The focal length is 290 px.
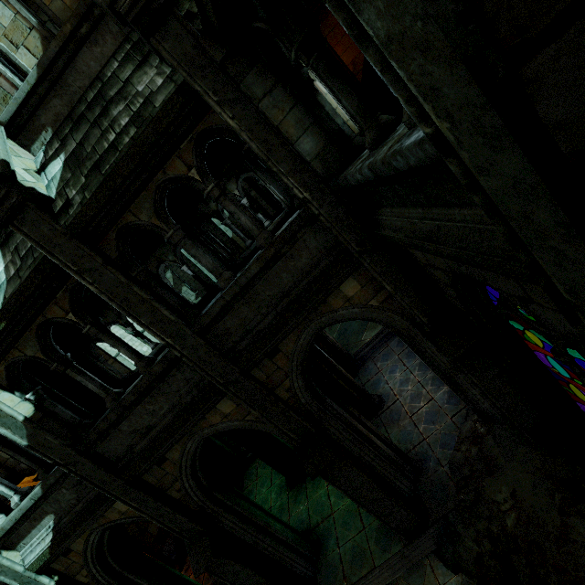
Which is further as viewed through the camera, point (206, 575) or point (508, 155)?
point (206, 575)

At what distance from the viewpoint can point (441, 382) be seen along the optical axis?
320 inches

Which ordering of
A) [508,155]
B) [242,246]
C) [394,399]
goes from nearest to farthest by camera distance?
1. [508,155]
2. [394,399]
3. [242,246]

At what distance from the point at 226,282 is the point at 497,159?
427cm

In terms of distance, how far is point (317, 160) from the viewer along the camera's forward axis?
4.08 meters

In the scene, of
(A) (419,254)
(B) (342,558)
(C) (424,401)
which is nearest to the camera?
(A) (419,254)

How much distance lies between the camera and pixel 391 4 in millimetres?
970

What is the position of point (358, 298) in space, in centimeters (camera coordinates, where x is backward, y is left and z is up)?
(-510, -115, -10)

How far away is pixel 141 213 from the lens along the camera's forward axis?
15.1 feet

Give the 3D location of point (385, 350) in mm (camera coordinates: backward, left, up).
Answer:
(-10961, -3477, -2175)

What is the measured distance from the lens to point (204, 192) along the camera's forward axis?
4.64 meters

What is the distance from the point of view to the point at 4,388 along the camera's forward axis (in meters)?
5.20

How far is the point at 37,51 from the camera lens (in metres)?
4.92

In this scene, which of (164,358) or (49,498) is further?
(49,498)

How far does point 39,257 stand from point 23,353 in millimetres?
1947

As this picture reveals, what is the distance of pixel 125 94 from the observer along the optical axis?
437 centimetres

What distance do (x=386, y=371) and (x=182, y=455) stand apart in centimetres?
697

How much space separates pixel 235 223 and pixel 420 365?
16149 millimetres

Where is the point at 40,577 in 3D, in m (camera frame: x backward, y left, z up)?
(-6.08, 5.23, -5.92)

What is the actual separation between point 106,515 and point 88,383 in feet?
9.89

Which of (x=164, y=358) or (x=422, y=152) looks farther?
(x=164, y=358)

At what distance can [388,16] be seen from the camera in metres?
1.02

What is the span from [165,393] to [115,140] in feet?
13.8
